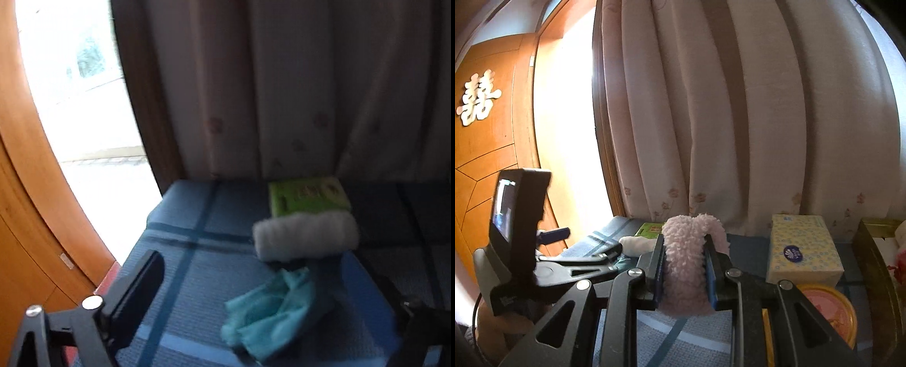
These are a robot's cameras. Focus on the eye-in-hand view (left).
1. Is it the green box at pixel (308,198) or the rolled white towel at pixel (304,234) that's farther from the camera?
The green box.
2. Distance, the crumpled teal cloth at pixel (271,314) to the green box at pixel (308,198) in centimeters? Roughly is fine.
10 centimetres.
3. the depth at the surface at (123,26) in centimeters? Roughly is fine.
24 centimetres.
4. Distance from camera to the crumpled teal cloth at pixel (271,314): does it exceed 9 centimetres? Yes or no?
Yes.
5. How far from the camera would you say the surface at (132,349) is in centimeters? Roughly is fine.
13 centimetres.
